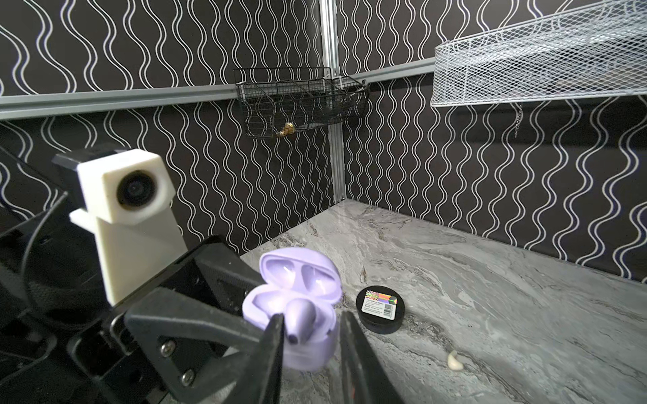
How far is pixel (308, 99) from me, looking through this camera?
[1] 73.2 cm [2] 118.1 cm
[1] 73.2 cm
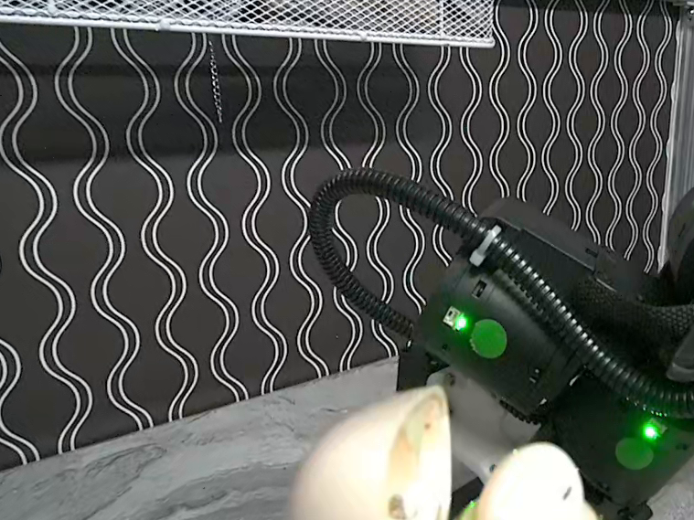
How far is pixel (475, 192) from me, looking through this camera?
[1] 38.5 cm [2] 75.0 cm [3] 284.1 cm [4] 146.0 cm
[2] 75.0 cm
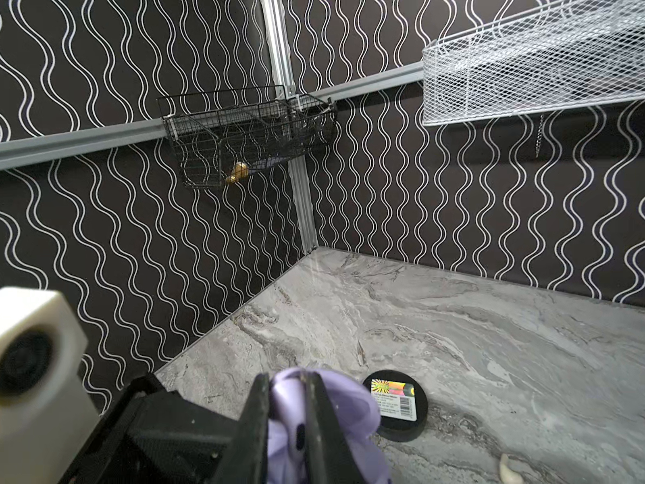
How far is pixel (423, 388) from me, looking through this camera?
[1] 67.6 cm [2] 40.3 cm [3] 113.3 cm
[2] 40.3 cm
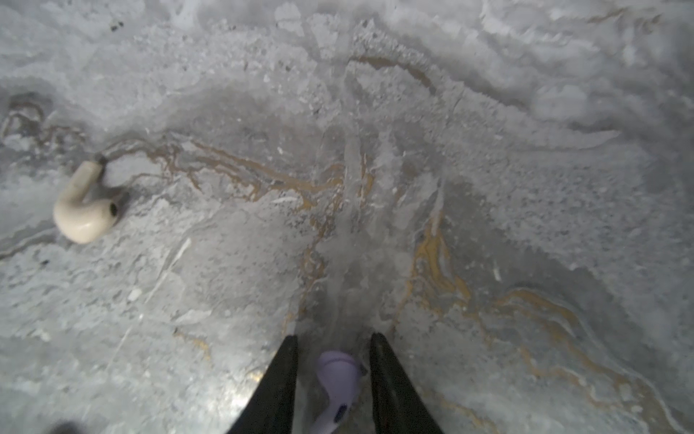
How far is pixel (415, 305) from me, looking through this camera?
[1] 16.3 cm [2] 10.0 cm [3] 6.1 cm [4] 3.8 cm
[2] 10.0 cm
